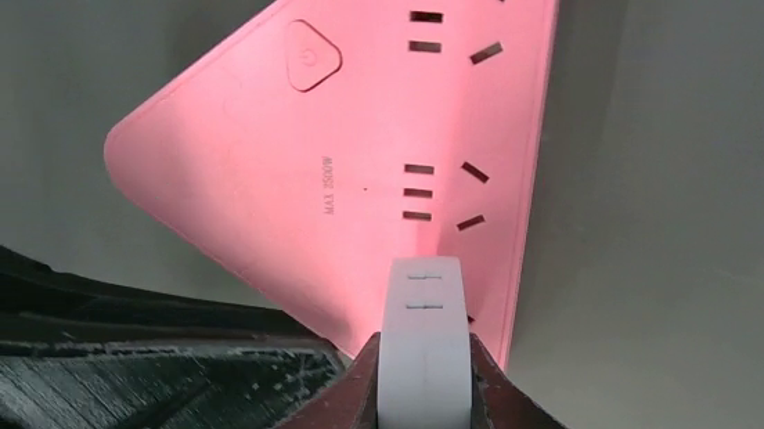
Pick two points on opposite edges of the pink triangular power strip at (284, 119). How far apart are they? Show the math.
Real size ≈ 9.6 cm
Edges: (147, 101), (536, 154)
Size in the image = √((536 − 147)² + (154 − 101)²) = 393 px
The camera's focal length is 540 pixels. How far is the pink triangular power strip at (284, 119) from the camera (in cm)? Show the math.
Depth = focal length × real size ÷ size in the image = 540 × 9.6 ÷ 393 = 13.2 cm
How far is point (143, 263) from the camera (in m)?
0.227
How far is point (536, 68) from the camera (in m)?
0.125
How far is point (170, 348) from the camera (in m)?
0.129
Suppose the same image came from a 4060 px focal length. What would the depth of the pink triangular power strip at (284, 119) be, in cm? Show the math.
Depth = focal length × real size ÷ size in the image = 4060 × 9.6 ÷ 393 = 99.2 cm
